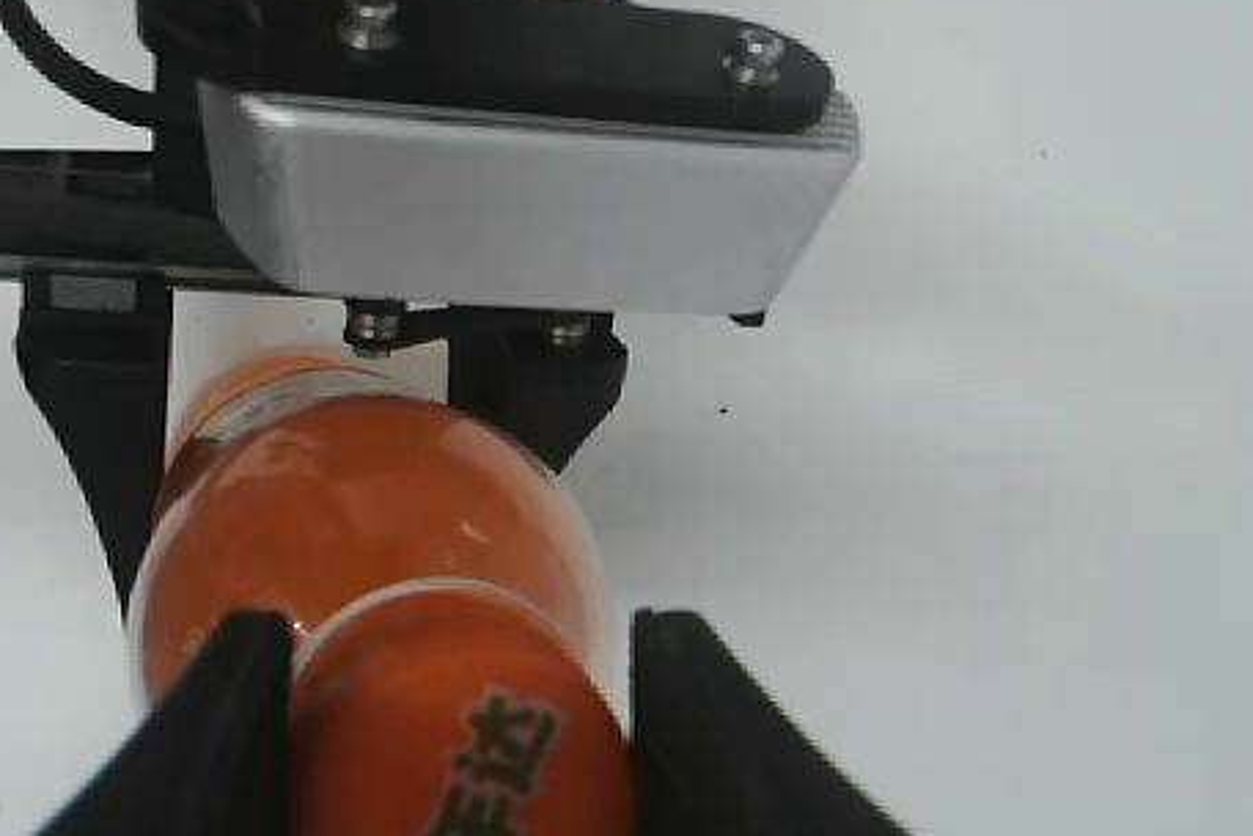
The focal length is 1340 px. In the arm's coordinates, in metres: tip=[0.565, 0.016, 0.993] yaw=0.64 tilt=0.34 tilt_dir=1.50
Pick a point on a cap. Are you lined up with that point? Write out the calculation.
Cap: pixel (465, 807)
Going straight down, the gripper lands at: (466, 724)
Gap right in the image ≈ -0.002 m
Gap up in the image ≈ -0.005 m
Image right, in the arm's axes = (cos(yaw), sin(yaw)) = (cos(0.64), sin(0.64)) = (0.802, 0.597)
Image up, in the arm's axes = (-sin(yaw), cos(yaw)) = (-0.597, 0.802)
Move = gap right · image right + gap up · image up = -0.002 · (0.802, 0.597) + (-0.005) · (-0.597, 0.802) = (0.001, -0.005) m
Goal = tip + move = (0.565, 0.016) + (0.001, -0.005) = (0.566, 0.011) m
Length of the move = √(0.001² + (-0.005)²) = 0.005 m
Lined up (within 0.02 m)? 0.005 < 0.02, so yes
